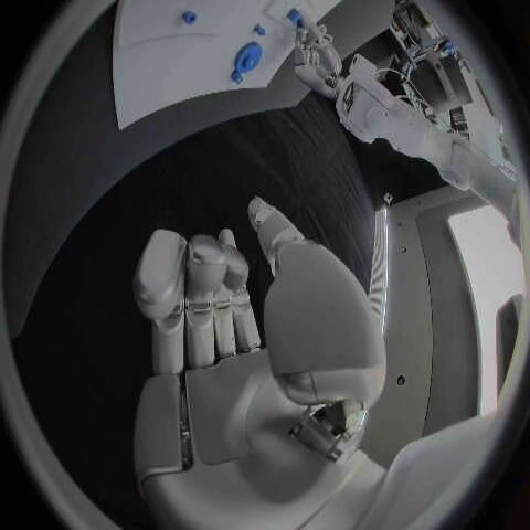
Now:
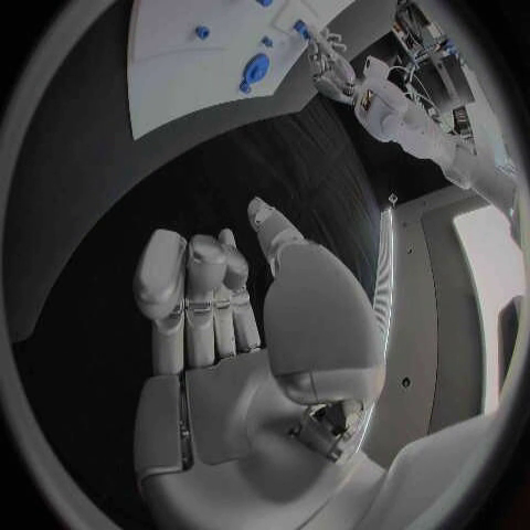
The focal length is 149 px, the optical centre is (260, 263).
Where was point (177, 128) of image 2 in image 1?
[166, 118]
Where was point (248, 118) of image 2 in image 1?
[241, 111]
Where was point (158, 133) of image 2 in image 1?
[146, 122]
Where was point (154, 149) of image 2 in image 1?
[141, 139]
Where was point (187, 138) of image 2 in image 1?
[176, 129]
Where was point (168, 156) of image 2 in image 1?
[157, 147]
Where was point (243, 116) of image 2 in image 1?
[236, 108]
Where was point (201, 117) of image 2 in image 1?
[191, 107]
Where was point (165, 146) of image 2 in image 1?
[153, 136]
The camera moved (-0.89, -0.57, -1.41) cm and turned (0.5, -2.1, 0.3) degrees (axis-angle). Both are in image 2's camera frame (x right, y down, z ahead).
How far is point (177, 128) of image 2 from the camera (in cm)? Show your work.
In image 1: (166, 118)
Lens distortion: too large to triangulate
Estimated depth: about 21.2 cm
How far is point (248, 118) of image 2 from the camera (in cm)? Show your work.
In image 1: (241, 111)
Lens distortion: small
Without the rotation = (241, 111) rotated by (-0.5, 2.1, -0.3) degrees = (246, 114)
Parallax in y = 114 - 118 = -4 px, too small to triangulate
Estimated depth: about 38.3 cm
